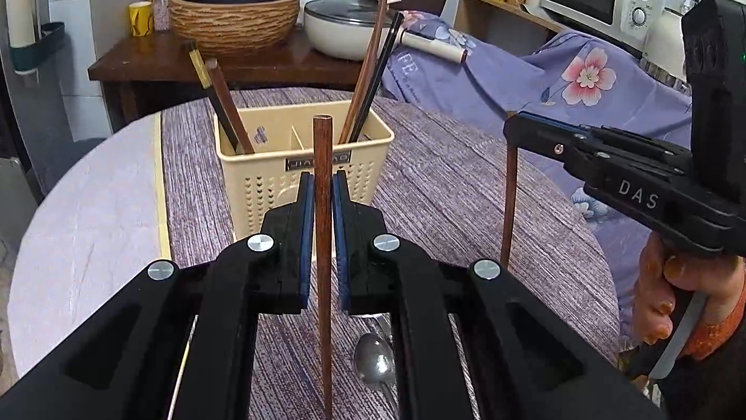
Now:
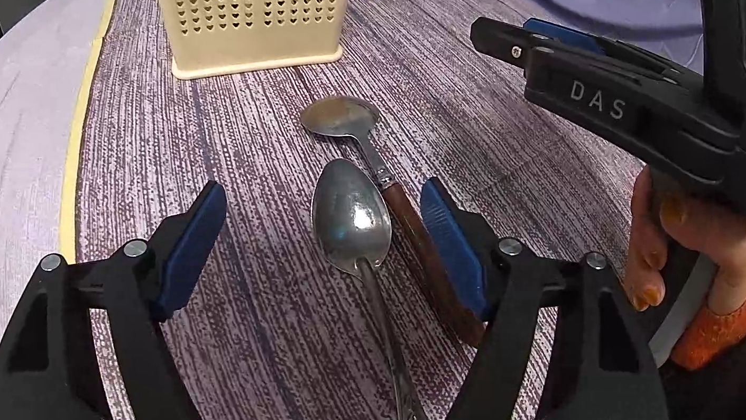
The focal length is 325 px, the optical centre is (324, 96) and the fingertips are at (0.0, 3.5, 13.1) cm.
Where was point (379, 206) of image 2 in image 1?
[391, 358]
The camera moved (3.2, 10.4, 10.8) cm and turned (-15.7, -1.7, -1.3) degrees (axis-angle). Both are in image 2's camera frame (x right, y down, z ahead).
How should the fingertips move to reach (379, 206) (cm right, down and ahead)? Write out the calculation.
In image 1: (391, 358)
Lens distortion: too large to triangulate
Depth by eye: about 14.1 cm
Right of the camera: about 2.5 cm
Down from the camera: about 5.0 cm
Offset = (right, down, depth) - fingertips = (2.5, 5.0, 14.1) - (0.0, 3.5, 13.1) = (2.5, 1.5, 1.0) cm
If I closed now, would that point be between the fingertips? maybe
